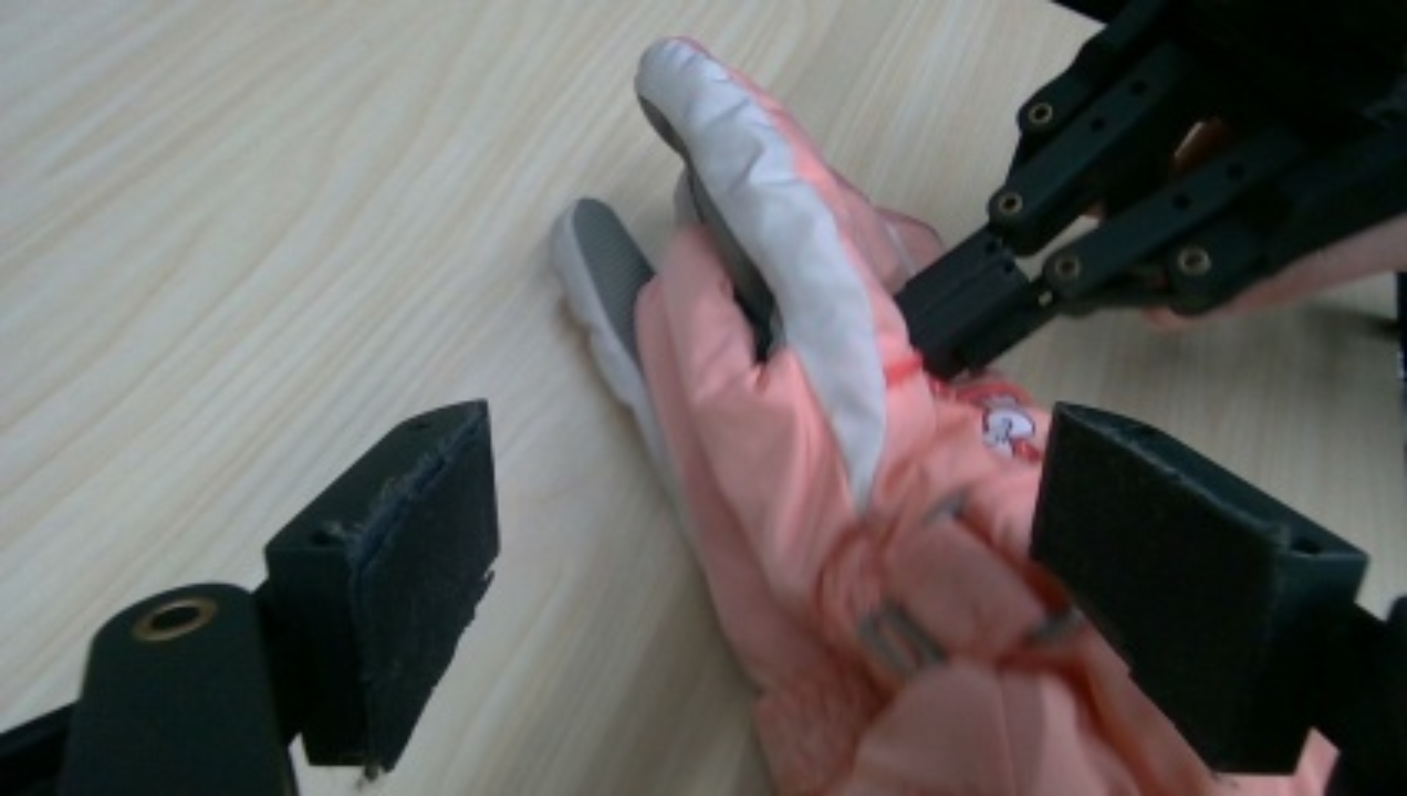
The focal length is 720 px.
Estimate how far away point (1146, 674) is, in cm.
7.6
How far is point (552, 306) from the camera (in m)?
0.22
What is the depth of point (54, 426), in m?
0.18
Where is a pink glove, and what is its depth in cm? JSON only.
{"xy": [851, 472], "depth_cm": 14.6}
